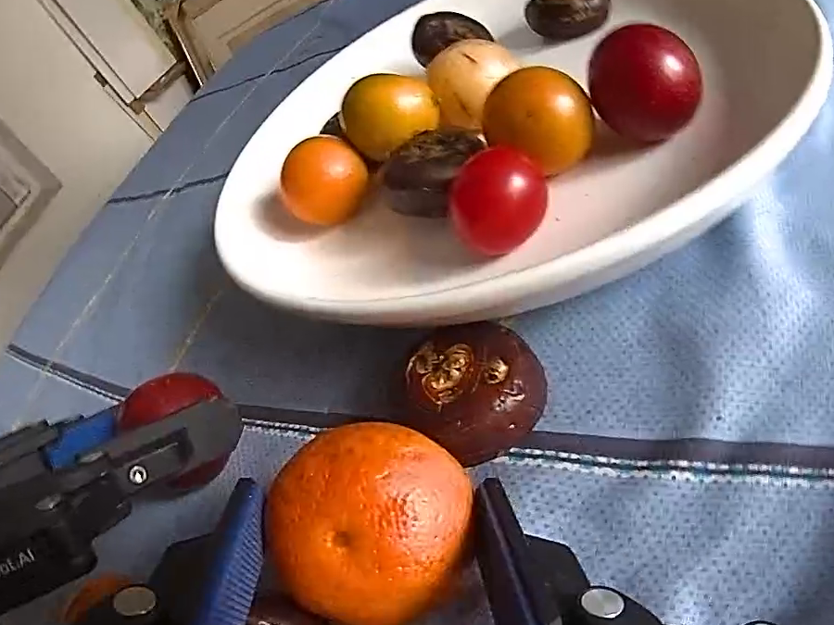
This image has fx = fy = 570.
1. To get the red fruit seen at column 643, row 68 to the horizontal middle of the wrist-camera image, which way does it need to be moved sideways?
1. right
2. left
2. left
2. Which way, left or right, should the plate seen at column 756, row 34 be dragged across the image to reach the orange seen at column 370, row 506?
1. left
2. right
1. left
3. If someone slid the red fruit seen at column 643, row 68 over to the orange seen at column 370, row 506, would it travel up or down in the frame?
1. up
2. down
2. down
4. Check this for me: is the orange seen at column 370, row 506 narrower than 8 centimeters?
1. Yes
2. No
1. Yes
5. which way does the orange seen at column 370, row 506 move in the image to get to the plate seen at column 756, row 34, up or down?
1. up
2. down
1. up
